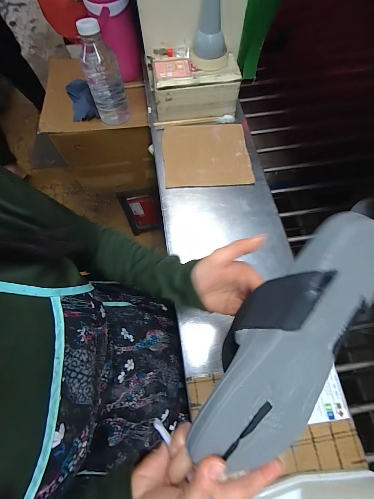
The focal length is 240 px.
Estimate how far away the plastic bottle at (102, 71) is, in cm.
61.9
